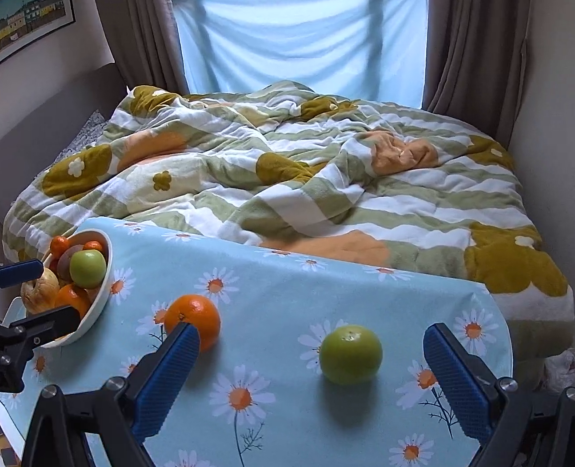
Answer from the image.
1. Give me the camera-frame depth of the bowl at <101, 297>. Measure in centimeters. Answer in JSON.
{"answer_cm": 27.2}
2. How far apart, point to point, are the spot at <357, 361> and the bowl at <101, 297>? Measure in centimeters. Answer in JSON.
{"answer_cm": 29.6}
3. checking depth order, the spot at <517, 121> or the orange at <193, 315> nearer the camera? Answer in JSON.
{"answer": "orange at <193, 315>"}
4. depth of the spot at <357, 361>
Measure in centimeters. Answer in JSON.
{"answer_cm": 18.8}
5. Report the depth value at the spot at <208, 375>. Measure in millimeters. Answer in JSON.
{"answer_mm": 233}
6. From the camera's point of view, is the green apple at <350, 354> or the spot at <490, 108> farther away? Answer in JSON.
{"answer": "spot at <490, 108>"}
